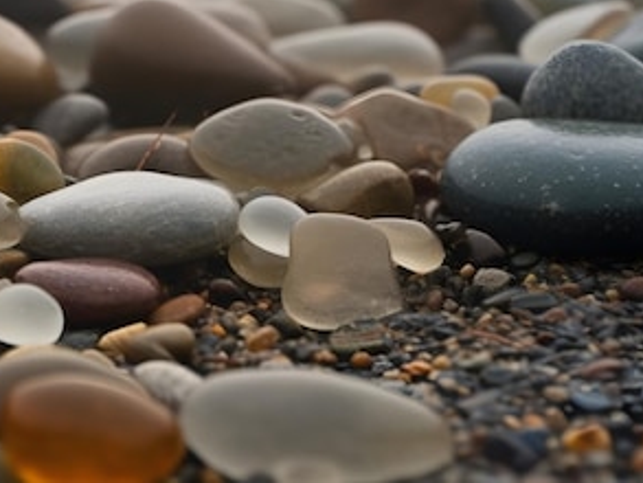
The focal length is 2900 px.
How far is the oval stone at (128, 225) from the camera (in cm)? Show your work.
Opposite edges: (19, 210), (236, 225)
True size ≈ 4.0 cm
Size in the image = √((236 − 19)² + (225 − 210)²) = 218 px
Depth = focal length × true size ÷ size in the image = 2900 × 4.0 ÷ 218 = 53.2 cm
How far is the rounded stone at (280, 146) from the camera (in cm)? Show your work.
Opposite edges: (188, 140), (352, 151)
True size ≈ 3.2 cm
Size in the image = √((352 − 188)² + (151 − 140)²) = 164 px
Depth = focal length × true size ÷ size in the image = 2900 × 3.2 ÷ 164 = 56.6 cm
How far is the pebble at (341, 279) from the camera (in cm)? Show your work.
Opposite edges: (281, 285), (399, 286)
True size ≈ 2.1 cm
Size in the image = √((399 − 281)² + (286 − 285)²) = 118 px
Depth = focal length × true size ÷ size in the image = 2900 × 2.1 ÷ 118 = 51.6 cm
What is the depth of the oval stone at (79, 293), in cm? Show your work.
Opposite edges: (15, 280), (157, 280)
True size ≈ 2.5 cm
Size in the image = 157 − 15 = 142 px
Depth = focal length × true size ÷ size in the image = 2900 × 2.5 ÷ 142 = 51.1 cm
